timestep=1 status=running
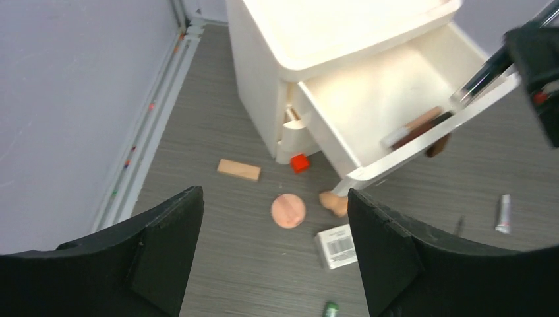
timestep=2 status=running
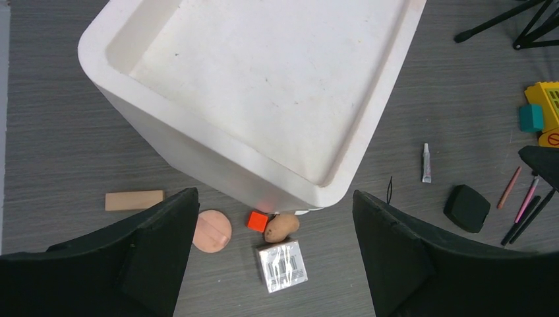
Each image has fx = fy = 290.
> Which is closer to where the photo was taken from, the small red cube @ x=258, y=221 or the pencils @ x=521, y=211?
the small red cube
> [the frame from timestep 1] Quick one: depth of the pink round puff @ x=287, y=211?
about 48.7 centimetres
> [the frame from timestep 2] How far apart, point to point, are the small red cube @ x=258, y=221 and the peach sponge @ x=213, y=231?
about 6.6 centimetres
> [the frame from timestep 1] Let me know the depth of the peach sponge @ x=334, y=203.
about 47.5 centimetres
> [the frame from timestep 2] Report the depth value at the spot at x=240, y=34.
about 23.0 centimetres
